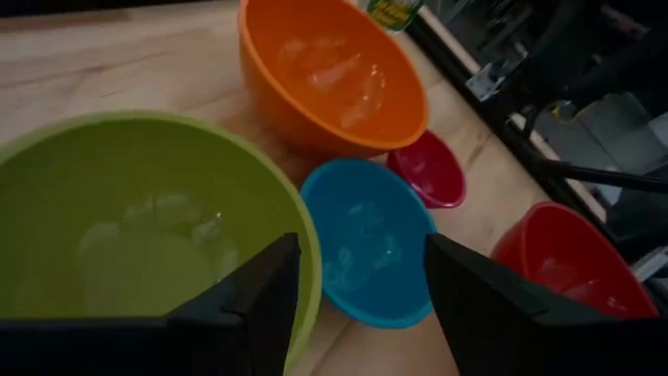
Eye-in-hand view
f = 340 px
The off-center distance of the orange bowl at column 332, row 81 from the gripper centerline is 1.7 centimeters left.
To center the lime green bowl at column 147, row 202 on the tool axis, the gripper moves 15.7 centimeters left and 4.1 centimeters down.
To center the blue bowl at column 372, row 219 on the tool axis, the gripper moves 2.6 centimeters right and 9.4 centimeters down.
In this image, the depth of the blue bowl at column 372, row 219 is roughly 35.5 centimeters.
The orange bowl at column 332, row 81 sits 41.9 centimeters from the camera.
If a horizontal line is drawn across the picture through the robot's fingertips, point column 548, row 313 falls below it.
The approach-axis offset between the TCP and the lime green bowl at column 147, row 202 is 14.5 centimeters.
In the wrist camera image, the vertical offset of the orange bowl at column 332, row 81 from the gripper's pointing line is 4.0 centimeters up.
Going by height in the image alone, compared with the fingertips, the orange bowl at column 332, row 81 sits higher.
